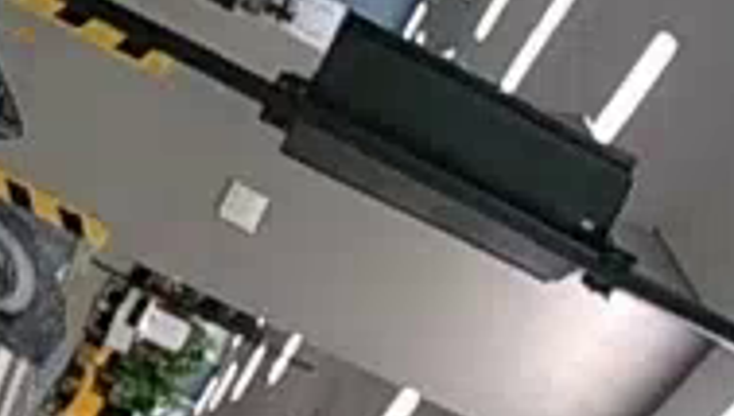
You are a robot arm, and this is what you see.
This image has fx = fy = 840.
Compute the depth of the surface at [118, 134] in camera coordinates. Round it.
I'd estimate 8 feet.
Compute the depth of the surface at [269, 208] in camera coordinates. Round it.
I'd estimate 8 feet.
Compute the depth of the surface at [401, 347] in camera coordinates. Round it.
I'd estimate 9 feet.
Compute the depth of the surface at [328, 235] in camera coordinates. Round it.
I'd estimate 9 feet.
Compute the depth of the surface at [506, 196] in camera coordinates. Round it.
I'd estimate 6 feet.
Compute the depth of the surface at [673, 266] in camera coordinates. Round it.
I'd estimate 10 feet.
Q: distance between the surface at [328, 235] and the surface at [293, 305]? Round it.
They're about 1 foot apart.
